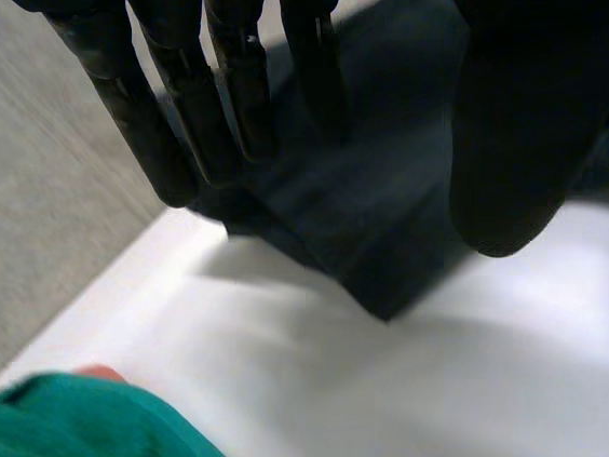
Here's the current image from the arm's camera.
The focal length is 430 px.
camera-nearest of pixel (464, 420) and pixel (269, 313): pixel (464, 420)
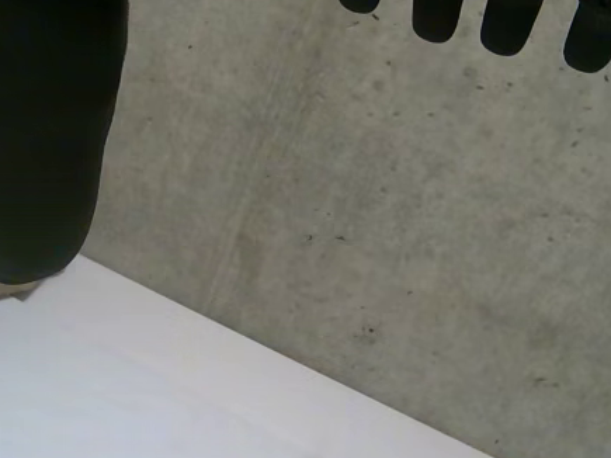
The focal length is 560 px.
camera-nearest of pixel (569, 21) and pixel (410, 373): pixel (569, 21)
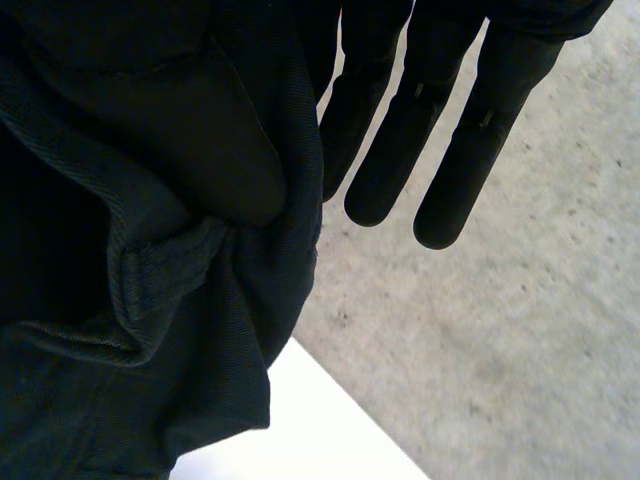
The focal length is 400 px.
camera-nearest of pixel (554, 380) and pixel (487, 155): pixel (487, 155)
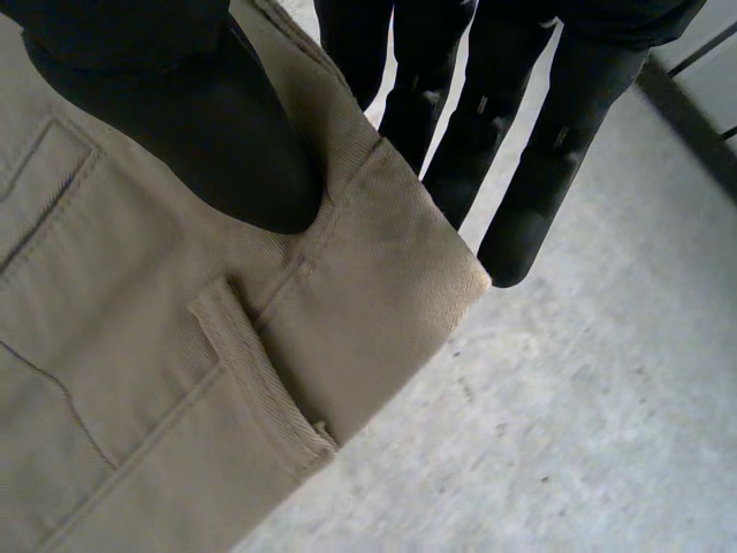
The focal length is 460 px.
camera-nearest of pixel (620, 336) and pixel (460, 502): pixel (460, 502)
